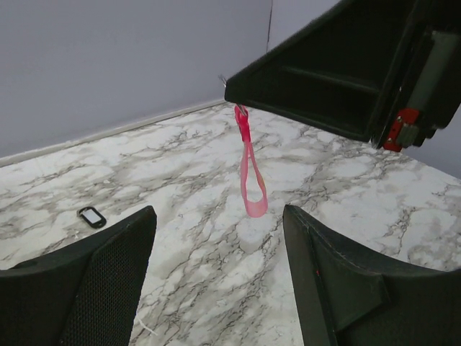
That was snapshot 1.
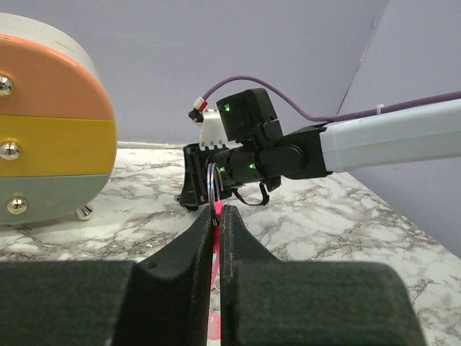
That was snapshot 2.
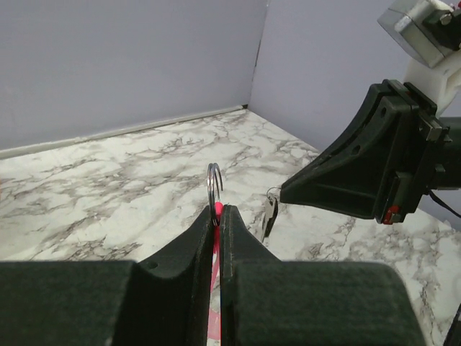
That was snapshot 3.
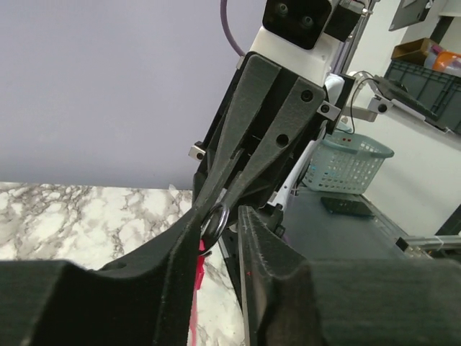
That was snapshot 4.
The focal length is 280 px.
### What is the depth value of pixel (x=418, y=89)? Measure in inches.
About 90.3 in

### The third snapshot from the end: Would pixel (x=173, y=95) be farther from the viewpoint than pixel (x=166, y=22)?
Yes

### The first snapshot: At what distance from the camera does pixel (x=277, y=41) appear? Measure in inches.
About 30.6 in

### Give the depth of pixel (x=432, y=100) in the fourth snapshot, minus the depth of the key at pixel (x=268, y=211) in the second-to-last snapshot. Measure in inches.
75.1 in

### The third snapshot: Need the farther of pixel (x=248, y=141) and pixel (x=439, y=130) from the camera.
Pixel (x=248, y=141)

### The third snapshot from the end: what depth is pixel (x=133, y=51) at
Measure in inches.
About 23.1 in

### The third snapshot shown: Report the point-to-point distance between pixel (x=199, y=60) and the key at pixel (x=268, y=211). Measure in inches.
About 24.4 in

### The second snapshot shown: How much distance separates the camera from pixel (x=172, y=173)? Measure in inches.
About 24.2 in

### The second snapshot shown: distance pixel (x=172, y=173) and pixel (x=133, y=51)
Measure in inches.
About 10.5 in

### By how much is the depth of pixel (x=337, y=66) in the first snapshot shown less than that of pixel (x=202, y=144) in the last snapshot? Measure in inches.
3.9 in

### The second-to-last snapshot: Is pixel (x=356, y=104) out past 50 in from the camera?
No

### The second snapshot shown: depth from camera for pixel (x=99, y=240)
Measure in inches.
About 16.2 in

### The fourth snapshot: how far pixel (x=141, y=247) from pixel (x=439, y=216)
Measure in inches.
About 103.0 in

